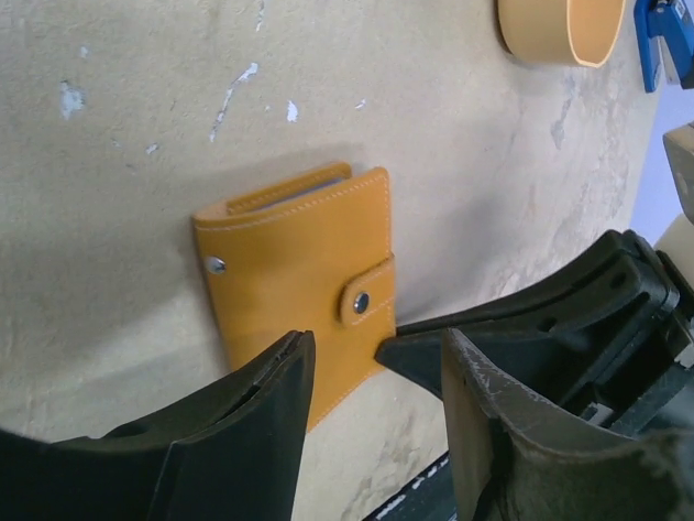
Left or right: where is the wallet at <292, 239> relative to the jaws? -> left
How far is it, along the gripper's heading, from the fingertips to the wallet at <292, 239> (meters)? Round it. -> 0.03 meters
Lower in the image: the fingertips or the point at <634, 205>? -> the fingertips
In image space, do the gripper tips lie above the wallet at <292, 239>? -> no
